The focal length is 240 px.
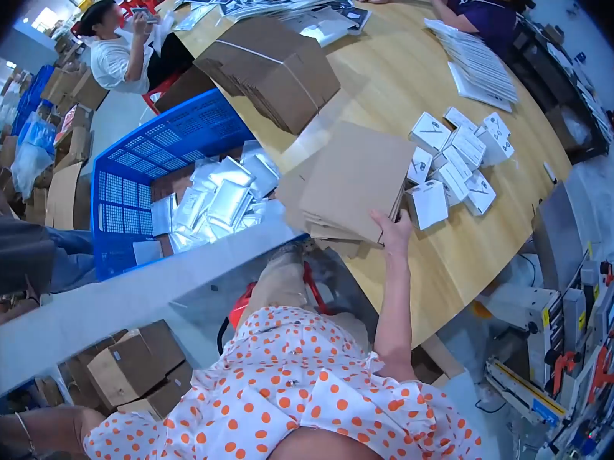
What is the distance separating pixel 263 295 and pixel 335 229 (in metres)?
0.250

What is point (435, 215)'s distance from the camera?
541 millimetres

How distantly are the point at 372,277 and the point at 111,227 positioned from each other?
1.302 meters

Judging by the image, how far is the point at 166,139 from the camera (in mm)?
1015

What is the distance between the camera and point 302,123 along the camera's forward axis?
628 mm

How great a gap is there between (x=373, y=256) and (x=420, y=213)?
6.49 inches

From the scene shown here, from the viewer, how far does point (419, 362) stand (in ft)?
4.127

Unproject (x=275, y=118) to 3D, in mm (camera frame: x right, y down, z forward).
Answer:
(-86, -309, 601)

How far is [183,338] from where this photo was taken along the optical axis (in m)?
1.262

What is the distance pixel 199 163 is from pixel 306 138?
973 millimetres

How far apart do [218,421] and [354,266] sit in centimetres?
48.6

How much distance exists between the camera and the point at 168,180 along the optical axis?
1.356 m

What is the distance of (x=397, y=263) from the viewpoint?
42.4 centimetres

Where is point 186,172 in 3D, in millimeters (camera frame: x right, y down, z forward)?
(-760, -376, 1338)

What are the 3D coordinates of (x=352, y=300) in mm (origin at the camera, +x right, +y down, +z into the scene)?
(268, 414, 1337)

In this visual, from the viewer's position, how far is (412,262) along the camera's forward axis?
58.8 cm

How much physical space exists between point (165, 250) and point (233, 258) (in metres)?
0.997

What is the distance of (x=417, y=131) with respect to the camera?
0.570 meters

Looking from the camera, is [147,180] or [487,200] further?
[147,180]
